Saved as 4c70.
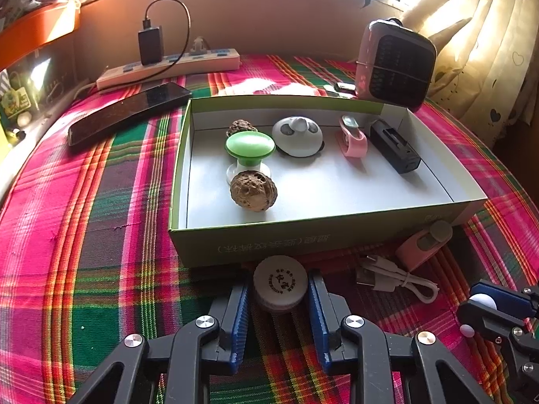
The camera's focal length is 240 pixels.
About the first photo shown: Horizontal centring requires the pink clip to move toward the left.
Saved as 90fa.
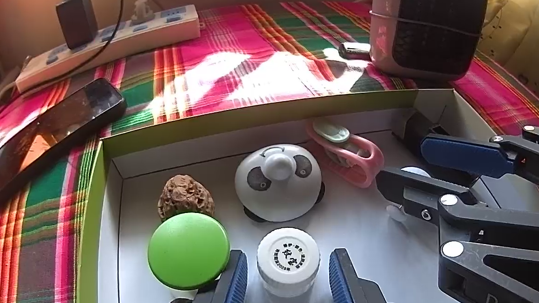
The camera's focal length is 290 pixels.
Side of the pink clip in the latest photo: right.
